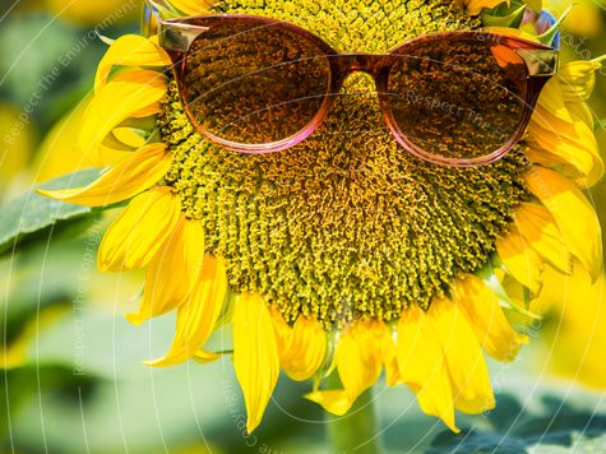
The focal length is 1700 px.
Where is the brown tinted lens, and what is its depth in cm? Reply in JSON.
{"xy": [254, 82], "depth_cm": 60.8}
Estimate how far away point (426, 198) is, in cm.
61.9
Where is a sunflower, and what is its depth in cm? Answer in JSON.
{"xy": [345, 189], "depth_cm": 62.2}
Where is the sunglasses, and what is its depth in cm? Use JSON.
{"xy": [308, 77], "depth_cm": 60.3}
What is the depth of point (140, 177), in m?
0.613
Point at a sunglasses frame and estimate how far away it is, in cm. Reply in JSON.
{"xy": [341, 68], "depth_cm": 60.2}
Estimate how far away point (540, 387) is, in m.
0.677
